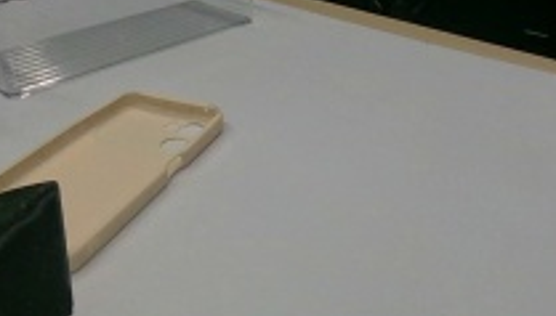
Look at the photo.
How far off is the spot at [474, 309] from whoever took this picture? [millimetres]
The spot at [474, 309] sits about 247 mm away.

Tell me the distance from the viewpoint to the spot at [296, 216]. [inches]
It's roughly 11.9 in from the lens.

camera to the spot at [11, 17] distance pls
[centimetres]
40.0 cm.

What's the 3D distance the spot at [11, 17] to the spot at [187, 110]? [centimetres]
Approximately 13.6 cm.

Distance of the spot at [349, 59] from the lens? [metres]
Its depth is about 0.492 m.

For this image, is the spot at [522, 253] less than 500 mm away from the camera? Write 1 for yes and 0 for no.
1

